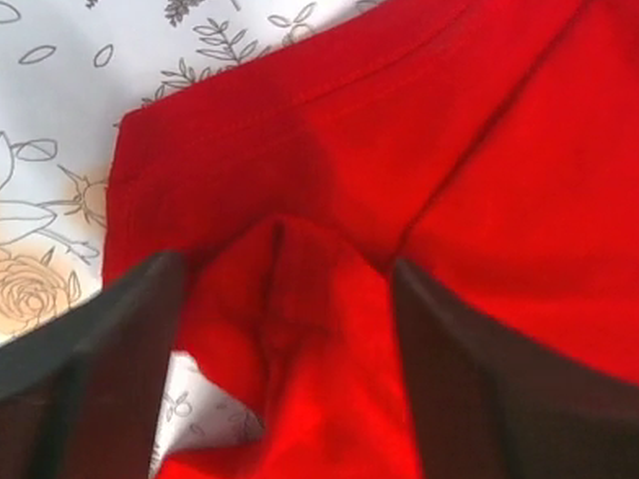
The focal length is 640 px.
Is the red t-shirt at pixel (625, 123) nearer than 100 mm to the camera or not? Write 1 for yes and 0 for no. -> 0
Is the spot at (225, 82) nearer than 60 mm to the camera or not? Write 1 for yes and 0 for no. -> 0
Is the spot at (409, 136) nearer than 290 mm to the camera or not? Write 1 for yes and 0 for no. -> 1
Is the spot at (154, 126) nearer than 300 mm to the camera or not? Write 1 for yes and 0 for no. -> 1
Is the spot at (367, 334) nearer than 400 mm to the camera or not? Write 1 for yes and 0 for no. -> 1
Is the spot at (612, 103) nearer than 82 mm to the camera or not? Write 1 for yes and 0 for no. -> 0
